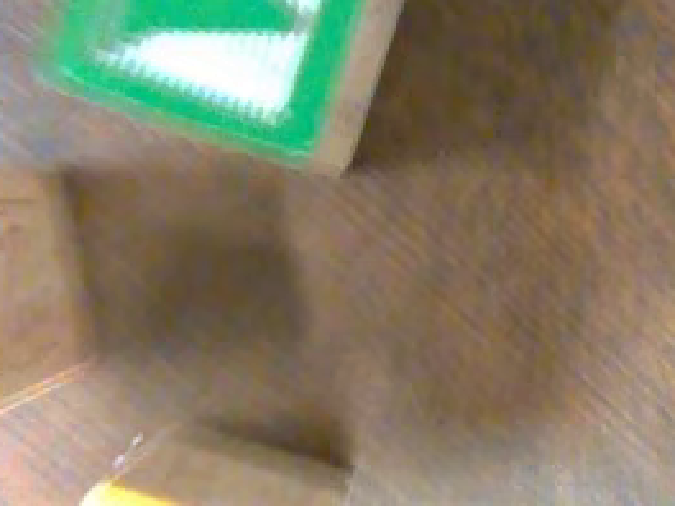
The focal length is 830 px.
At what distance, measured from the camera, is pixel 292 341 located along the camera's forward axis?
130mm

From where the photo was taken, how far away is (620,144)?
0.122m

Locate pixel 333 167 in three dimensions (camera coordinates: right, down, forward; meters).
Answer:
(0.000, -0.012, 0.120)

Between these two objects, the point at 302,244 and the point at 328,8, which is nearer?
the point at 328,8

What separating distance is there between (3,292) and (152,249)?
0.081ft

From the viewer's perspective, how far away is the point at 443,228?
12.6cm

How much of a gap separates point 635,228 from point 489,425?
3.8 cm

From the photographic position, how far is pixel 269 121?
97 millimetres

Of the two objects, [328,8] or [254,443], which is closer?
[328,8]

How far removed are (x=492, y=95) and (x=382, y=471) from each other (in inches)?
2.36

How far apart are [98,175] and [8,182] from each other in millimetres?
16

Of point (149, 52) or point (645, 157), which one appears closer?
point (149, 52)

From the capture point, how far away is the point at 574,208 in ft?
0.404

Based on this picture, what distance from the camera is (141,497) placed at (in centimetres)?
10.6

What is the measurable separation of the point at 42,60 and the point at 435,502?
0.290ft

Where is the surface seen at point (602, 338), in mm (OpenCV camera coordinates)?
(41, 13, 123)

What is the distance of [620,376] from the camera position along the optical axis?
0.123 m

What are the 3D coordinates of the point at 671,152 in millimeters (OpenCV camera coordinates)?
(50, -16, 121)

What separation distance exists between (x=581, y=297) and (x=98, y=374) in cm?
7.5

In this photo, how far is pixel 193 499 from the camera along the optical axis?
0.361 ft

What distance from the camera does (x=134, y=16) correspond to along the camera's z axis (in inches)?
3.89
